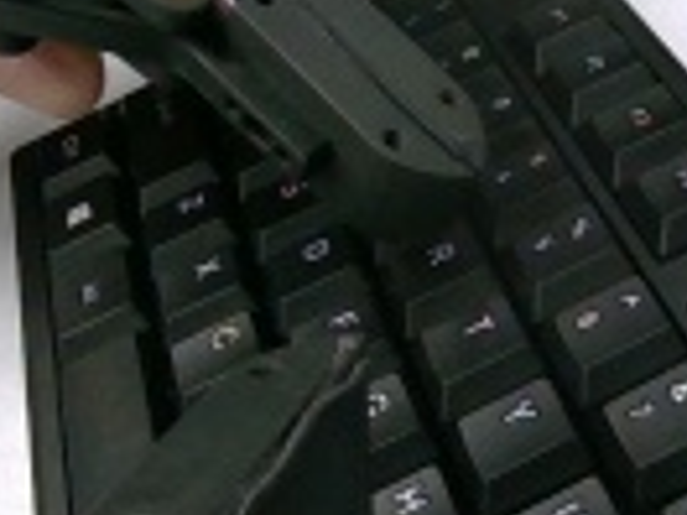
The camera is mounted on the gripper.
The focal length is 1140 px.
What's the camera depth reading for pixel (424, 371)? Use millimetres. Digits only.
174
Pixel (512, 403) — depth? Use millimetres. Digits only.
159
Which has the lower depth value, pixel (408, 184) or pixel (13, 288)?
pixel (408, 184)
